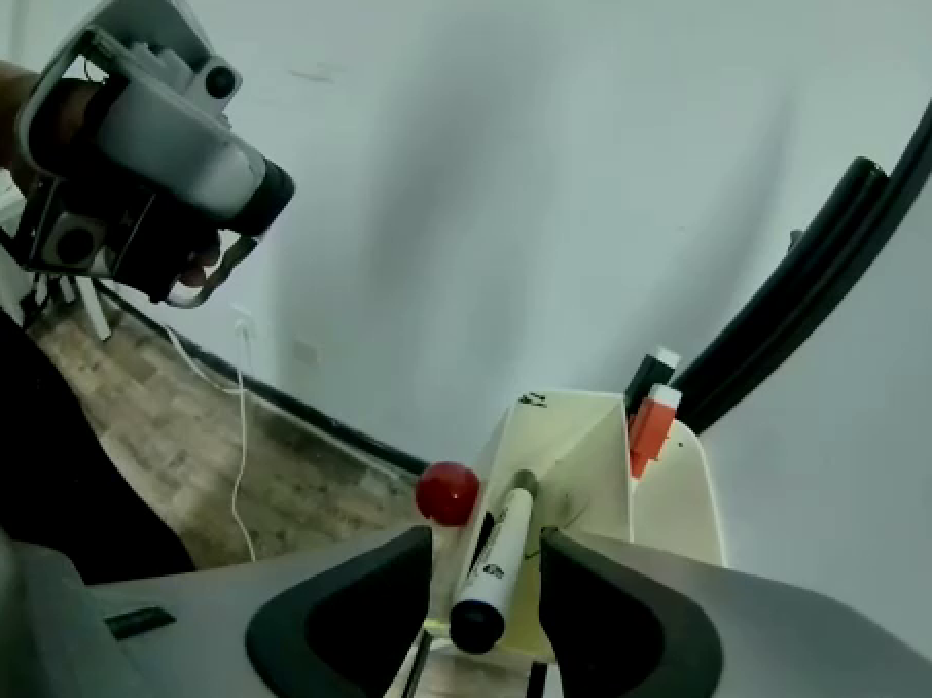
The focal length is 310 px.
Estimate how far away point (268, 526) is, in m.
0.739
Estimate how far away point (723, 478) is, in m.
0.125
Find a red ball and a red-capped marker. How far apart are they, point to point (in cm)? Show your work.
Red ball: at (445, 495), depth ≈ 13.2 cm
Red-capped marker: at (655, 429), depth ≈ 12.7 cm
Difference across the image ≈ 9.7 cm
Depth difference = 13.2 - 12.7 = 0.5 cm
Total distance = √(difference across the image² + depth difference²) = √(9.7² + 0.5²) = 9.7 cm
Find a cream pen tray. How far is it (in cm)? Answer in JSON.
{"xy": [587, 449], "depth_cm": 15.8}
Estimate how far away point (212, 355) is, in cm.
86.9
